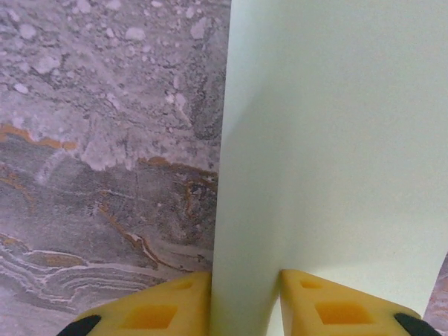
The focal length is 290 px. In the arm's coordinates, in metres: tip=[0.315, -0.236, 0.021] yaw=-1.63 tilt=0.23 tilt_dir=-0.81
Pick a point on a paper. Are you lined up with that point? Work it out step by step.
Paper: pixel (347, 179)
Spot straight below the gripper: (245, 286)
Offset right in the image ≈ 0.032 m
Offset up in the image ≈ 0.033 m
Image right, in the arm's axes = (cos(yaw), sin(yaw)) = (cos(-1.63), sin(-1.63)) = (-0.059, -0.998)
Image up, in the arm's axes = (-sin(yaw), cos(yaw)) = (0.998, -0.059)
Move = offset right · image right + offset up · image up = 0.032 · (-0.059, -0.998) + 0.033 · (0.998, -0.059) = (0.031, -0.034) m
Goal = tip + move = (0.315, -0.236) + (0.031, -0.034) = (0.346, -0.270) m
Length of the move = √(0.031² + (-0.034)²) = 0.046 m
Lined up (within 0.02 m)? 0.046 ≥ 0.02, so no
